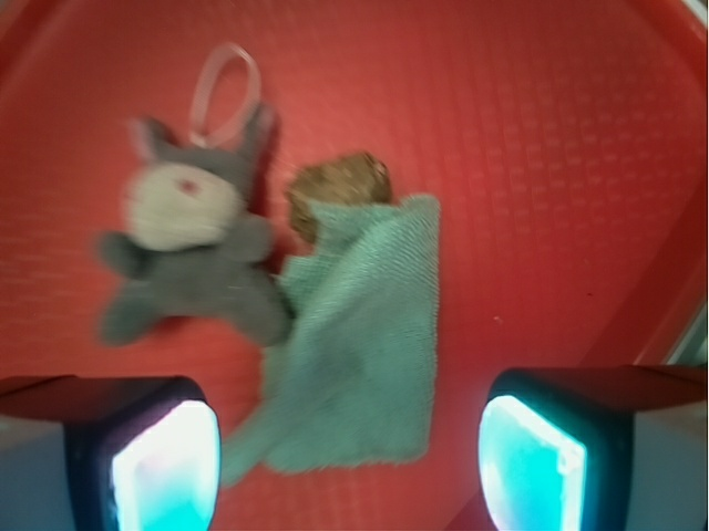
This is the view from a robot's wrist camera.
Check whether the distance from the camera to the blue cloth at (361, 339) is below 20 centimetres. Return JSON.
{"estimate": true}
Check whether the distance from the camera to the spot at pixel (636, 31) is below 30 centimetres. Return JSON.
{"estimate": true}
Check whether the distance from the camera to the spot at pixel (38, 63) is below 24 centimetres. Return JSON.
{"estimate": true}
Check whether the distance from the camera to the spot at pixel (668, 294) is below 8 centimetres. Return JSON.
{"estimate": false}
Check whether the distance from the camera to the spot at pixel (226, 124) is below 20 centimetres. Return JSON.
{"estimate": true}
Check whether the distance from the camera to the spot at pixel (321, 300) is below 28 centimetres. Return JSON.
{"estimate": true}
